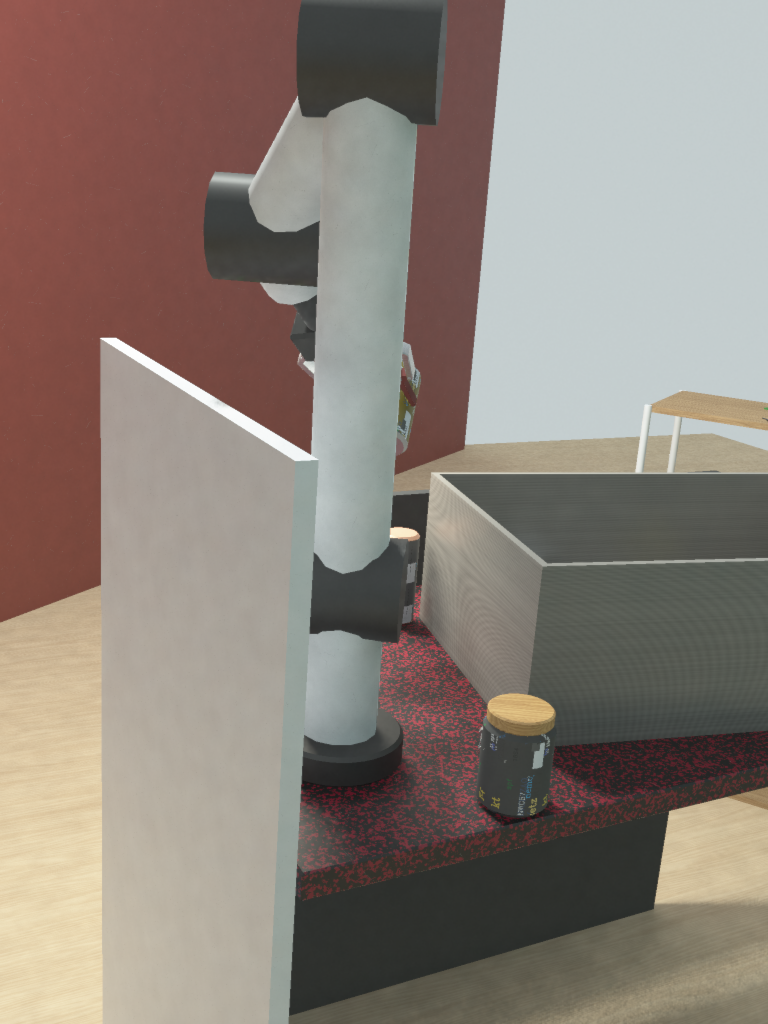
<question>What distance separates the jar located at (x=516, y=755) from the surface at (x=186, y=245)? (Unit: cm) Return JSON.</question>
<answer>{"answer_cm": 325}</answer>
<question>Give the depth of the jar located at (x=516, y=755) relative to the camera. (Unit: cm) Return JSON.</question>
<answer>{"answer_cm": 109}</answer>
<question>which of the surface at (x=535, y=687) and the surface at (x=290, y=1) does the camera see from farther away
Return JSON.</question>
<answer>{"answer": "surface at (x=290, y=1)"}</answer>
